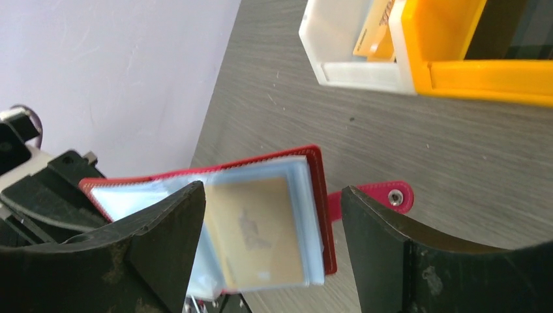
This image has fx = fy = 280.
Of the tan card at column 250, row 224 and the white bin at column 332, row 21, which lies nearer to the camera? The tan card
